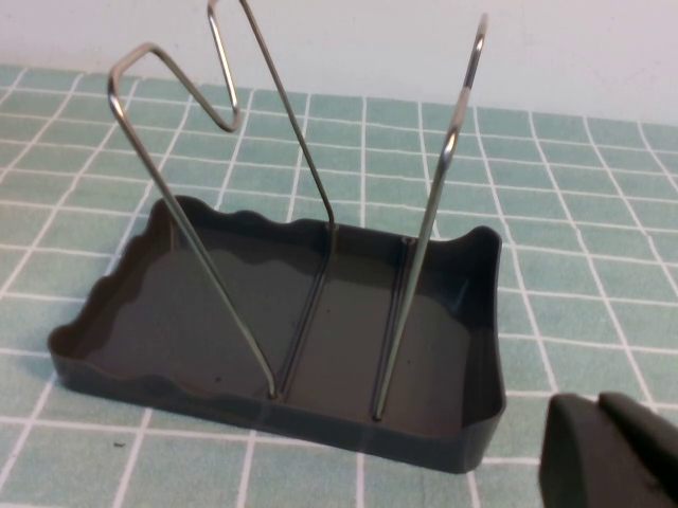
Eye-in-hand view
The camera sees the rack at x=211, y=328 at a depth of 35.1 cm.
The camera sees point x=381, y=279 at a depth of 39.3 cm.
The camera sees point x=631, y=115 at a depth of 60.0 cm.
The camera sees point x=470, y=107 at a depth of 59.6 cm.
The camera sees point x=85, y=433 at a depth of 29.5 cm.
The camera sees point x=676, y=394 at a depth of 34.8 cm.
